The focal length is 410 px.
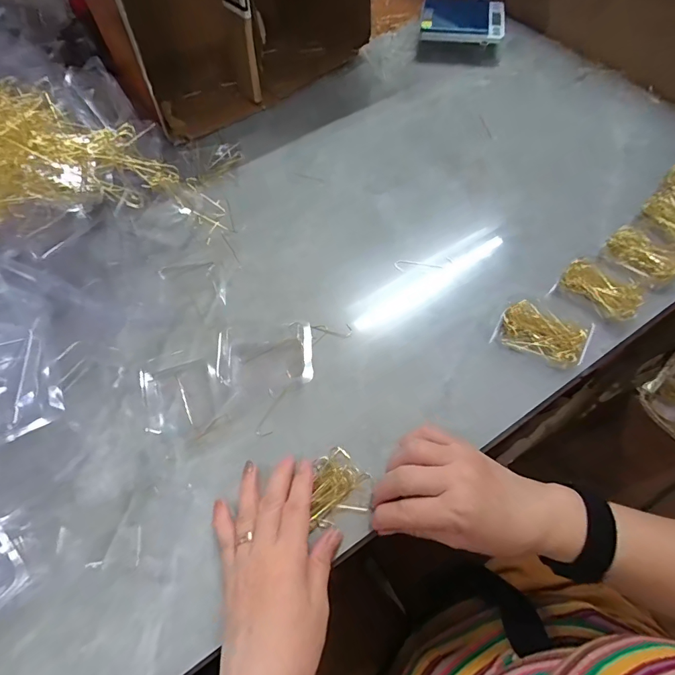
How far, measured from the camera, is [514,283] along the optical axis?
43.0cm

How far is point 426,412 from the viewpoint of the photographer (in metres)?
0.376

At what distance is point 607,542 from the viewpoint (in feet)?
0.947

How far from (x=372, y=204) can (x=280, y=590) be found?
413 mm

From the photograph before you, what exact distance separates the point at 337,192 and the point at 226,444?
13.26 inches

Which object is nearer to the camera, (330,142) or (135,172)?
(135,172)

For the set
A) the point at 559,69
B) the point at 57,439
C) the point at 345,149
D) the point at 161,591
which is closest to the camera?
the point at 161,591

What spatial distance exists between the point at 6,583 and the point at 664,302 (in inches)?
25.06

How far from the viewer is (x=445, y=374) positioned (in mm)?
398

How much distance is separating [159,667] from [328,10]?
2.888 ft

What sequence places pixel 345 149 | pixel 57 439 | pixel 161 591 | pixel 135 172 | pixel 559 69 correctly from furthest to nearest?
1. pixel 559 69
2. pixel 345 149
3. pixel 135 172
4. pixel 57 439
5. pixel 161 591

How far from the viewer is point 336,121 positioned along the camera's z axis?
24.60 inches

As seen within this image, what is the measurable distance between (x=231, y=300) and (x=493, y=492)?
0.309 metres

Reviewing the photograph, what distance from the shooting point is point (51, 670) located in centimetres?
29.5

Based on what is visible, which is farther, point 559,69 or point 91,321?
point 559,69

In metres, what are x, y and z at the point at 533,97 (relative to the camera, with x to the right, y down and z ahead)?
(0.308, -0.378, 0.642)

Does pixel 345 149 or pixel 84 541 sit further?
pixel 345 149

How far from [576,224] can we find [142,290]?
50.2 cm

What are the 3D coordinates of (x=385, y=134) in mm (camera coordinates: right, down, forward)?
(71, -300, 601)

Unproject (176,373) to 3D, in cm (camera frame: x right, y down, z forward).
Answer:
(-15.8, 3.5, 40.0)

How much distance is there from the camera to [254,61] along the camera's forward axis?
0.561 m

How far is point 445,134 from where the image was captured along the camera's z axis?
0.584 m

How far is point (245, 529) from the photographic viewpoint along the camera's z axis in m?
0.312
